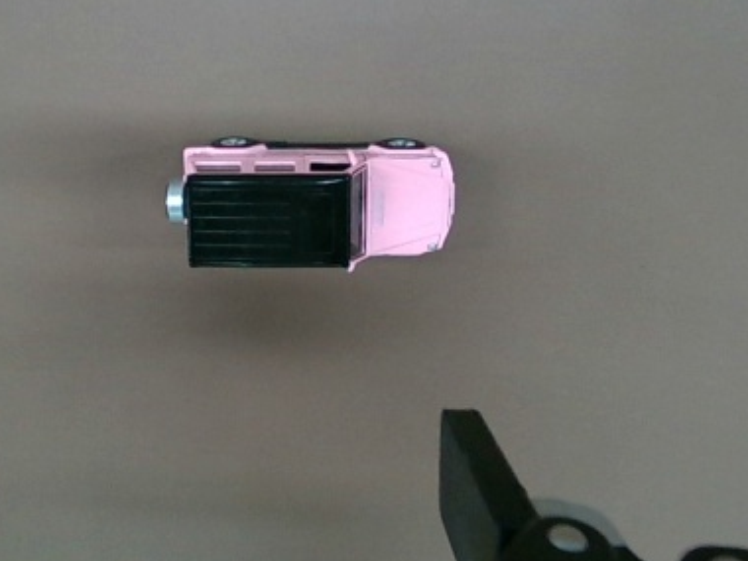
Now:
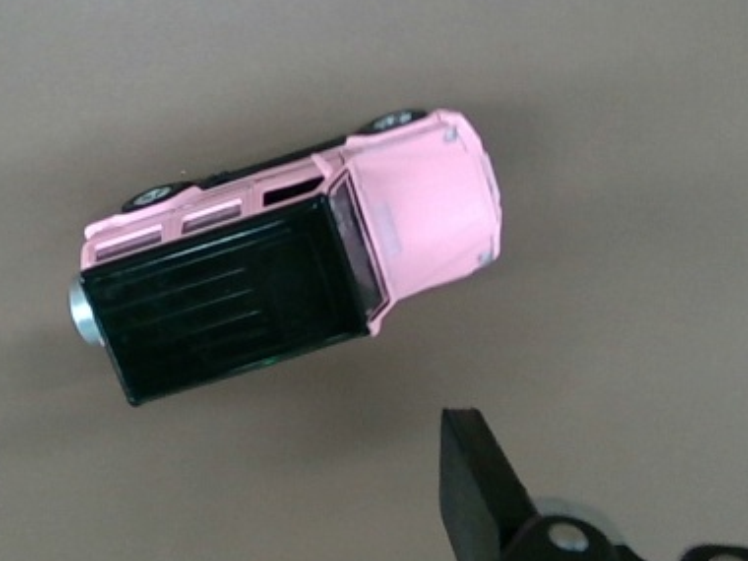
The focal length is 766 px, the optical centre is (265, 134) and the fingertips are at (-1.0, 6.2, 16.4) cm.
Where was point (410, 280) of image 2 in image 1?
[381, 245]
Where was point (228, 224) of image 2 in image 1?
[285, 174]
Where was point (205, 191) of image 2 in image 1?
[270, 150]
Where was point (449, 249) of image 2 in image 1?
[411, 234]
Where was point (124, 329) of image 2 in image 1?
[203, 218]
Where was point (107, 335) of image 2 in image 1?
[190, 218]
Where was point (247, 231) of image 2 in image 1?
[296, 182]
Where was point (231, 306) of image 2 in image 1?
[272, 223]
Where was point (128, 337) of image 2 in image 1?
[204, 223]
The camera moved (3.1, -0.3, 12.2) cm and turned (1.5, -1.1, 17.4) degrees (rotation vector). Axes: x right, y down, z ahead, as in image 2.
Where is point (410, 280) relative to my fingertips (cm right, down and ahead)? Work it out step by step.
Match in image 1: (381, 245)
Lens distortion: small
Without the rotation = (381, 245) rotated by (-1.5, 1.1, -17.4) degrees = (427, 223)
Shift in y = 223 − 280 = -57 px
Pixels from centre = 223 − 134 = 89 px
Depth = (focal length × move down − pixels from centre × move ahead) ÷ shift = (766 × (-0.3) − 89 × 12.2) ÷ (-57) = (-229.8 − 1085.8) ÷ (-57) = -1315.6 ÷ (-57) = 23.1 cm
Right of the camera = (x − centre x) × depth ÷ focal length = (410 − 265) × 23.1 ÷ 766 = 4.4 cm
Down from the camera = (y − centre y) × depth ÷ focal length = (280 − 134) × 23.1 ÷ 766 = 4.4 cm
Offset = (right, down, depth) − fingertips = (4.4, 4.4, 23.1) − (-1.0, 6.2, 16.4) = (5.4, -1.8, 6.7) cm
Is that point where the fingertips would close? no
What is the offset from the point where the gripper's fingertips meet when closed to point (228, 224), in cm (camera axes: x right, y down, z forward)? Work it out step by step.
Match in image 1: (285, 174)
Lens distortion: small
Without the rotation = (285, 174) rotated by (-1.5, 1.1, -17.4) degrees = (314, 184)
Shift in x = 314 − 228 = 86 px
Pixels from centre = 314 − 265 = 49 px
Depth = (focal length × move right − pixels from centre × move ahead) ÷ shift = (766 × 3.1 − 49 × 12.2) ÷ 86 = (2374.6 − 597.8) ÷ 86 = 1776.8 ÷ 86 = 20.7 cm
Right of the camera = (x − centre x) × depth ÷ focal length = (228 − 265) × 20.7 ÷ 766 = -1.0 cm
Down from the camera = (y − centre y) × depth ÷ focal length = (224 − 134) × 20.7 ÷ 766 = 2.4 cm
Offset = (right, down, depth) − fingertips = (-1.0, 2.4, 20.7) − (-1.0, 6.2, 16.4) = (0.0, -3.8, 4.3) cm
Is that point where the fingertips would close? no
